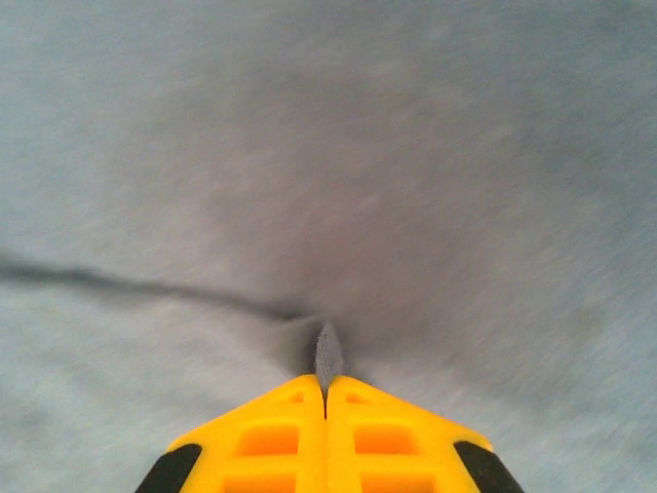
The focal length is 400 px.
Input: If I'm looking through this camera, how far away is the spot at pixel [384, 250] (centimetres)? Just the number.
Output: 9.2
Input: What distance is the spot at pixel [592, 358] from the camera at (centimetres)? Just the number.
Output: 9.3
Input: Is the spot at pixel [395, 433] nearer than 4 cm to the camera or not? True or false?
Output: false
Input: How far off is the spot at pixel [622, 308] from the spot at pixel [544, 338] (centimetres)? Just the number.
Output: 1.7
